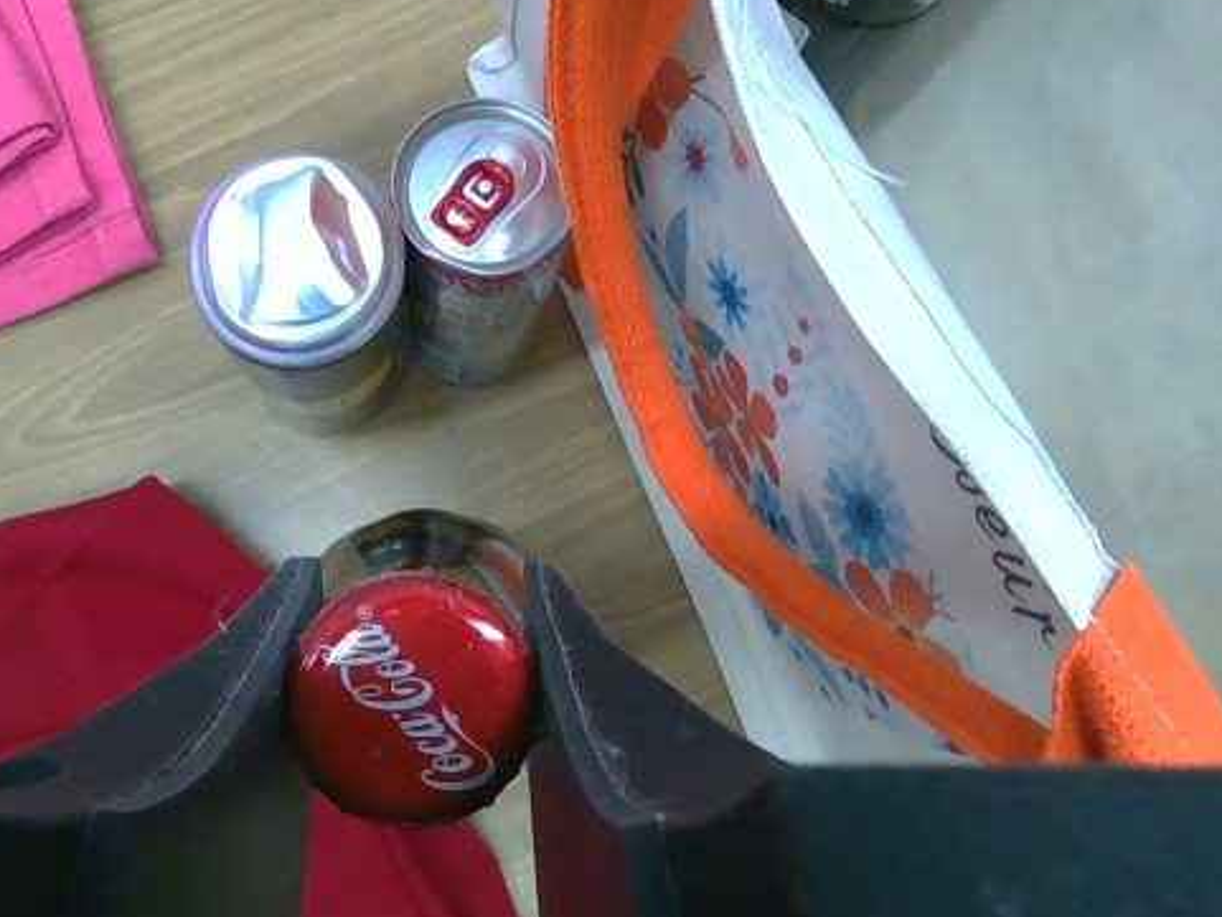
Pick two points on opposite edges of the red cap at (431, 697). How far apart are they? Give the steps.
True size: about 2.3 cm
Edge pixels: (290, 697), (534, 697)
Size in pixels = 534 - 290 = 244 px
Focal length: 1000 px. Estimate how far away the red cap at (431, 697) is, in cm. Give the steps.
Distance from the camera = focal length * true size / size in pixels = 1000 * 2.3 / 244 = 9.4 cm
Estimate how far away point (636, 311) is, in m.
0.280
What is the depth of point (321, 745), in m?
0.081
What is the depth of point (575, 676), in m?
0.097
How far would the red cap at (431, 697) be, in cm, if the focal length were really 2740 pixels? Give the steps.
Distance from the camera = focal length * true size / size in pixels = 2740 * 2.3 / 244 = 25.8 cm
